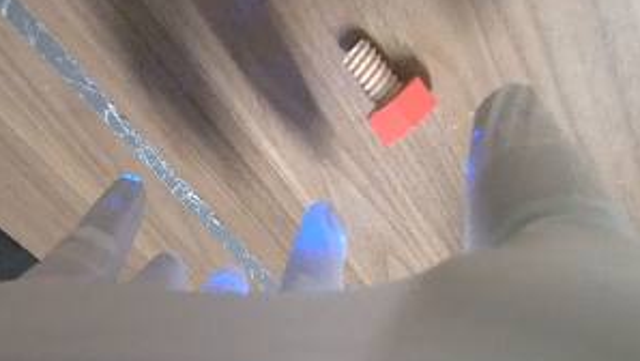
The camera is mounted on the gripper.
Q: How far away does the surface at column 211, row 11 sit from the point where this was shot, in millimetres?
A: 195 mm
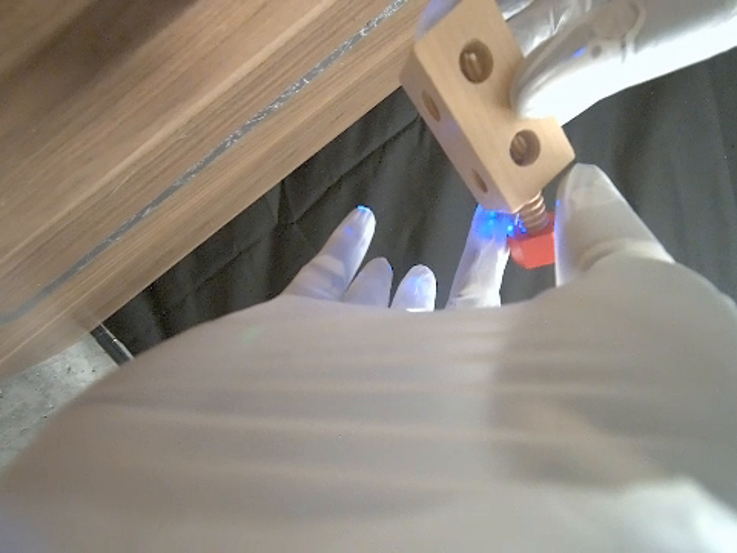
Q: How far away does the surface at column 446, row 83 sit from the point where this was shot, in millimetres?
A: 108 mm
